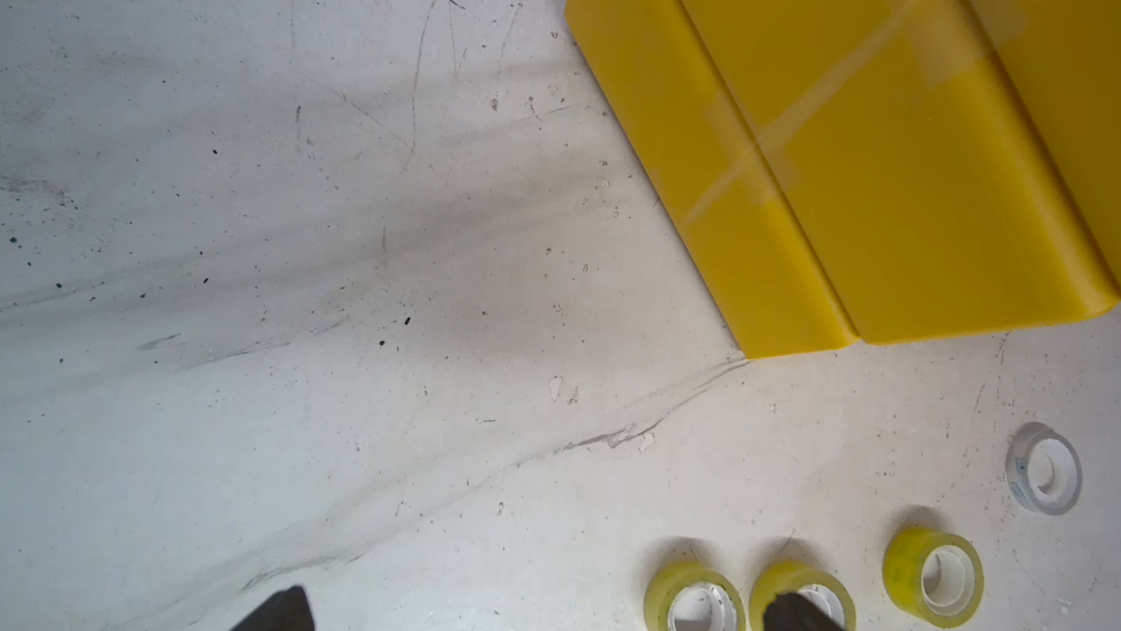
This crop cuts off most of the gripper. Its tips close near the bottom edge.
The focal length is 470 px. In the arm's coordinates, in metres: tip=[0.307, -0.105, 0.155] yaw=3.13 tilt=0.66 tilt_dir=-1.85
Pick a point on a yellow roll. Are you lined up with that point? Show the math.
Yellow roll: pixel (929, 569)
Going straight down, the gripper lands at: (486, 511)
Error right in the image: about 0.254 m
Error up in the image: about -0.037 m
Image right, in the arm's axes = (cos(yaw), sin(yaw)) = (cos(3.13), sin(3.13)) = (-1.000, 0.012)
Image up, in the arm's axes = (-sin(yaw), cos(yaw)) = (-0.012, -1.000)
Move = error right * image right + error up * image up = 0.254 * (-1.000, 0.012) + (-0.037) * (-0.012, -1.000) = (-0.254, 0.040) m
Goal = tip + move = (0.307, -0.105) + (-0.254, 0.040) = (0.053, -0.065) m
Length of the move = sqrt((-0.254)^2 + 0.040^2) = 0.257 m
Lined up (within 0.02 m)? 0.257 >= 0.02, so no
